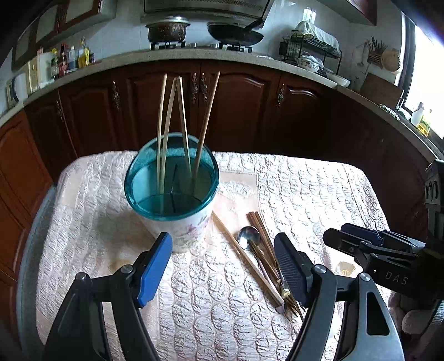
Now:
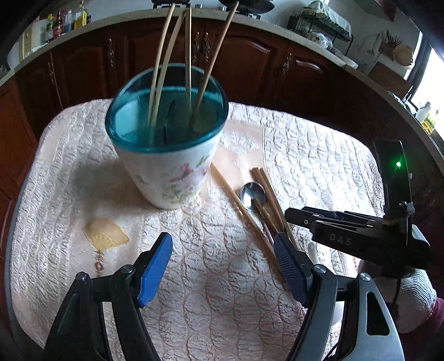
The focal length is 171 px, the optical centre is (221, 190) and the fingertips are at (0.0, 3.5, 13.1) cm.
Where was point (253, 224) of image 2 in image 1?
[249, 262]
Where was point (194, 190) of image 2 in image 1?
[198, 238]
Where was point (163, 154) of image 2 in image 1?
[172, 221]
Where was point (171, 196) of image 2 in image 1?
[181, 244]
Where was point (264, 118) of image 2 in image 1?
[257, 165]
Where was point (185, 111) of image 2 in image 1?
[187, 175]
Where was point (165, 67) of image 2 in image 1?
[166, 137]
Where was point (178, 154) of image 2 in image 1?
[184, 220]
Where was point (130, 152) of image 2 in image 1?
[145, 218]
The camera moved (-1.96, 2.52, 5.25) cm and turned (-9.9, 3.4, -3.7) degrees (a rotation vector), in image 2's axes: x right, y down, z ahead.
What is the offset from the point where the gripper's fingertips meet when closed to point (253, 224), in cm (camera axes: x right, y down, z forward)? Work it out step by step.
Match in image 1: (249, 262)
Lens distortion: small
With the camera's turn undone = (249, 262) rotated by (9.9, -3.4, 3.7) degrees = (234, 230)
Disparity in x = 234 - 253 = -19 px
Pixels from centre = 234 - 221 = 13 px
Depth = (focal length * move right - pixels from centre * move ahead) / disparity = (171 * (-1.96) - 13 * 5.25) / (-19) = (-335.16 - 68.25) / (-19) = -403.41 / (-19) = 21.2 cm
Right of the camera ~ 4.1 cm
Down from the camera ~ 4.3 cm
From the fingertips = (right, down, depth) - fingertips = (4.1, 4.3, 21.2) - (0.0, 3.5, 13.1) = (4.1, 0.8, 8.1) cm
Is that point where the fingertips would close? no
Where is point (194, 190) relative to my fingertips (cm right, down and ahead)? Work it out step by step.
Match in image 1: (198, 238)
Lens distortion: too large to triangulate
Depth ~ 20.0 cm
Right of the camera = (x - centre x) * depth / focal length = (194 - 221) * 20.0 / 171 = -3.2 cm
Down from the camera = (y - centre y) * depth / focal length = (190 - 190) * 20.0 / 171 = 0.0 cm
From the fingertips = (right, down, depth) - fingertips = (-3.2, 0.0, 20.0) - (0.0, 3.5, 13.1) = (-3.2, -3.5, 6.9) cm
Is that point where the fingertips would close? no
